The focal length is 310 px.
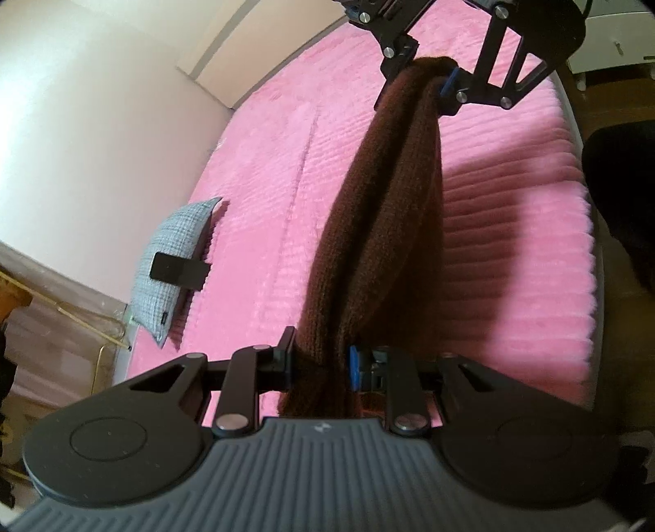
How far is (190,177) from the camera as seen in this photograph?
1365 mm

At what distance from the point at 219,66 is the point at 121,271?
1.118 metres

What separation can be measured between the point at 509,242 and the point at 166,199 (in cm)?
142.8

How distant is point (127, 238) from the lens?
1.182m

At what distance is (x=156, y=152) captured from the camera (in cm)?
123.8

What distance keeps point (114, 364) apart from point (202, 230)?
56.12 inches

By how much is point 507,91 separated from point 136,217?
144.2 cm

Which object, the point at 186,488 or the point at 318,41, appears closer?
the point at 186,488

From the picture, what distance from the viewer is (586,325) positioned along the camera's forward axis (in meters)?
0.167

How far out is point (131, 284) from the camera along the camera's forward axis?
1.202 meters

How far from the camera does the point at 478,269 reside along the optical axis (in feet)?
0.842

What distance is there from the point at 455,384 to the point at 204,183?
1.349m

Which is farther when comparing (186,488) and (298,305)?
(298,305)

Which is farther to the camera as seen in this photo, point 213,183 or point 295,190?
point 213,183

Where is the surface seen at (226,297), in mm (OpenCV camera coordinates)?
(-205, 59, 615)

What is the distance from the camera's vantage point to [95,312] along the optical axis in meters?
1.305

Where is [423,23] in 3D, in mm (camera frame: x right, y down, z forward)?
(220, -551, 498)

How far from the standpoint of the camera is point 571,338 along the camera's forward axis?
17.3cm

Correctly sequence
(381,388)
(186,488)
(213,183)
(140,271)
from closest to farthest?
(186,488) < (381,388) < (140,271) < (213,183)

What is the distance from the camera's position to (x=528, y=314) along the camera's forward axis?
0.680ft

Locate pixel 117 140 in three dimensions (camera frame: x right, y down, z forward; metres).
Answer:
(-0.966, -0.601, 1.097)

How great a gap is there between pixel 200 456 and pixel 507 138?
367 mm

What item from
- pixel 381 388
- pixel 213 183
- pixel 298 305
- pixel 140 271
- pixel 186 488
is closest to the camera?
pixel 186 488
